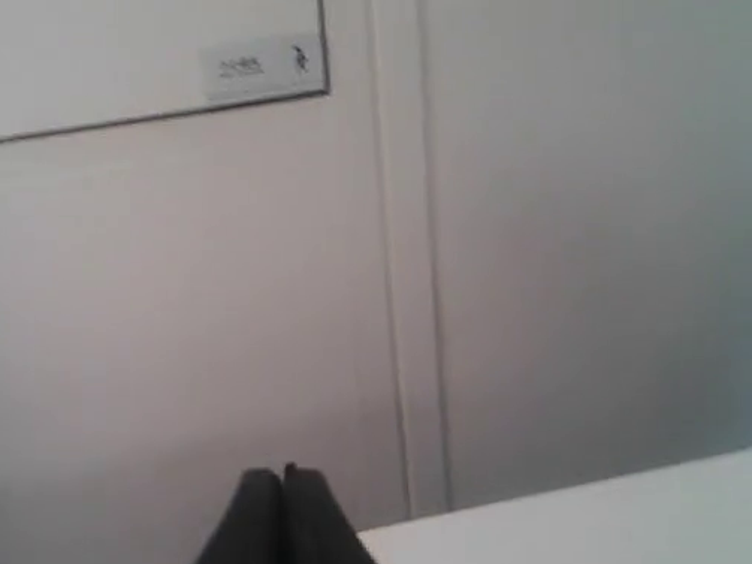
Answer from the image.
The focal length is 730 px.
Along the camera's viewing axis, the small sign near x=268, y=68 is 90.4 cm out.
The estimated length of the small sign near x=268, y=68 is 14.7 cm.
